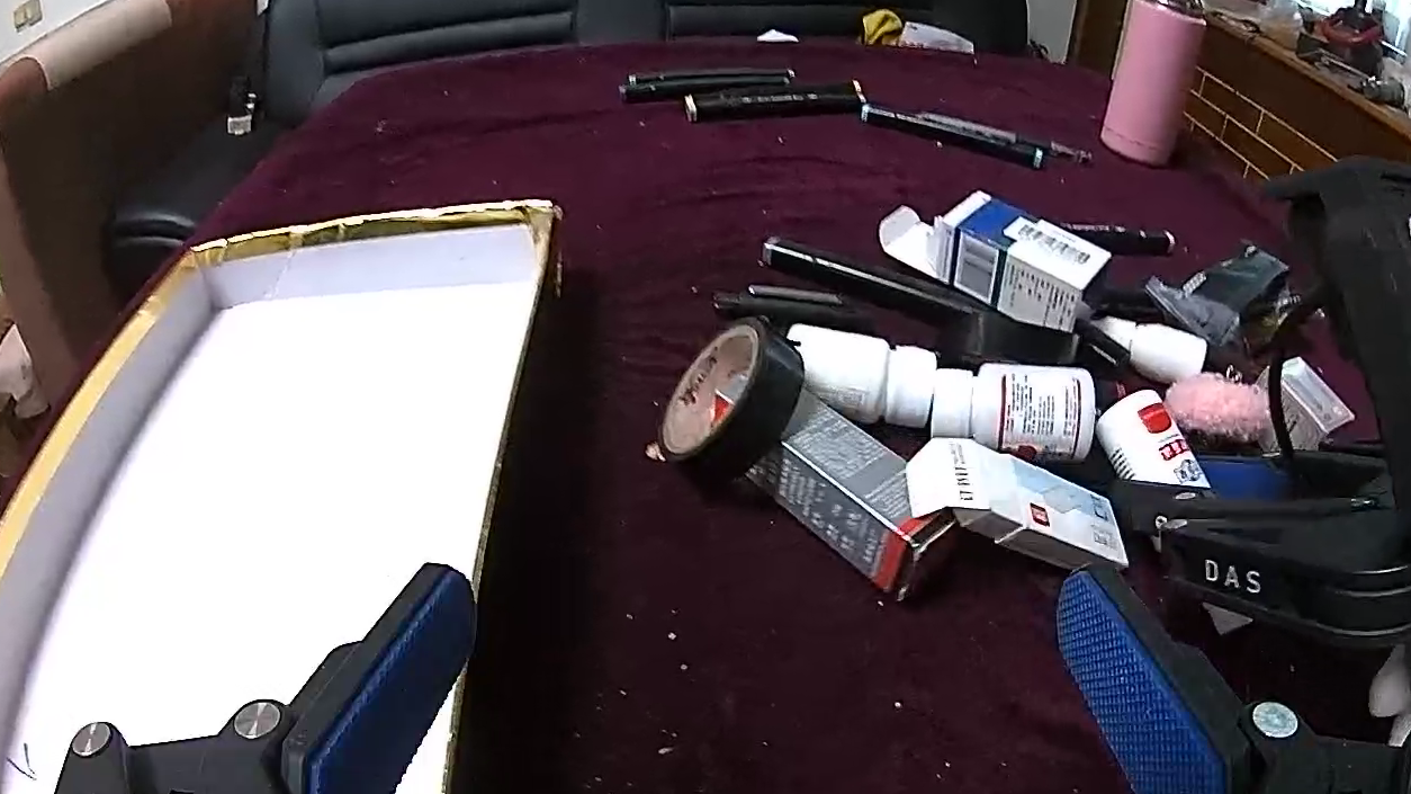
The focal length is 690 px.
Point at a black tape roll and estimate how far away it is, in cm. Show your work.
Position in the image: (737, 408)
Edge pixels: (685, 470), (784, 340)
Span in the image = √((784 − 685)² + (470 − 340)²) = 163 px
Real span ≈ 5.8 cm
Distance from the camera = focal length × real span ÷ span in the image = 690 × 5.8 ÷ 163 = 24.6 cm
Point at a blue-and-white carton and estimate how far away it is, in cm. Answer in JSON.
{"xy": [1028, 260], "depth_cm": 29.9}
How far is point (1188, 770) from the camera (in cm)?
6.2
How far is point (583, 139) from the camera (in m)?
0.49
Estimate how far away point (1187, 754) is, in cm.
6.3
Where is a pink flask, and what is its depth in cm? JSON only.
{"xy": [1157, 72], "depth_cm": 46.8}
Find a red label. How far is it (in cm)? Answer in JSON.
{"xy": [1155, 424], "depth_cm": 23.4}
